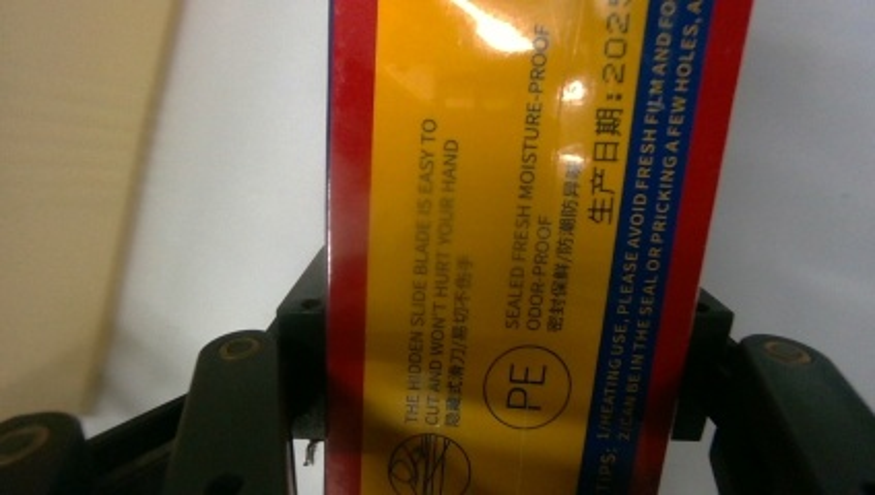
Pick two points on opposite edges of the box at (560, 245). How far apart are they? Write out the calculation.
Physical size ≈ 5.1 cm
Opposite edges: (328, 244), (702, 247)
Apparent size = √((702 - 328)² + (247 - 244)²) = 374 px
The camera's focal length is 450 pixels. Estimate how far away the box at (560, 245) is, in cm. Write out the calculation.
Distance from the camera = focal length × physical size / apparent size = 450 × 5.1 / 374 = 6.1 cm
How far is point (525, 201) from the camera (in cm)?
6.0
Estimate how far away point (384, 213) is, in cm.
6.1
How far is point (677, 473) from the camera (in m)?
0.133
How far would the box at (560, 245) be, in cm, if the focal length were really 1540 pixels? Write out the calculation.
Distance from the camera = focal length × physical size / apparent size = 1540 × 5.1 / 374 = 21.0 cm
